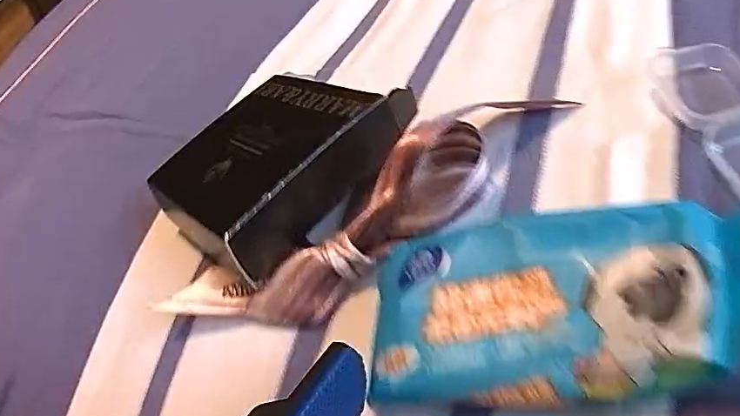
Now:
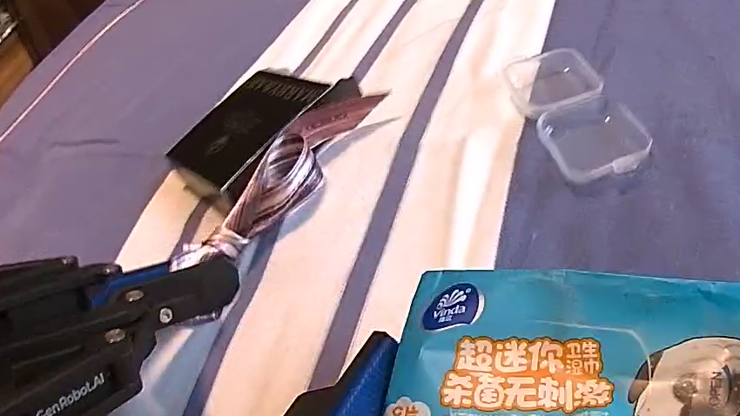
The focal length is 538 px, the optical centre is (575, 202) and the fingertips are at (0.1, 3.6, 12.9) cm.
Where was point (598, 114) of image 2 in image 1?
out of view
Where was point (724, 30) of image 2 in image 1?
out of view
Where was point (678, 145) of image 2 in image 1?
out of view
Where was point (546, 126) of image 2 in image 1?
[714, 142]
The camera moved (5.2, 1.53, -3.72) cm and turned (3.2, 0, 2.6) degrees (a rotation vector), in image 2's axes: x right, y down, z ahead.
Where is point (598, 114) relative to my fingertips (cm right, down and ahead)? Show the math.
In image 1: out of view, so can't triangulate
Depth ≈ 21.1 cm
Right of the camera = (x - centre x) * depth / focal length = (598 - 575) * 21.1 / 538 = 0.9 cm
Down from the camera = (y - centre y) * depth / focal length = (114 - 202) * 21.1 / 538 = -3.5 cm
Offset = (right, down, depth) - fingertips = (0.9, -3.5, 21.1) - (0.1, 3.6, 12.9) = (0.8, -7.1, 8.2) cm
Is that point where the fingertips would close? no
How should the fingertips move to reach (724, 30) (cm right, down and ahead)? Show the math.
In image 1: out of view, so can't triangulate
Depth ≈ 25.1 cm
Right of the camera ≈ 7.4 cm
Down from the camera ≈ -8.6 cm
Offset = (right, down, depth) - fingertips = (7.4, -8.6, 25.1) - (0.1, 3.6, 12.9) = (7.3, -12.2, 12.2) cm
Is that point where the fingertips would close? no
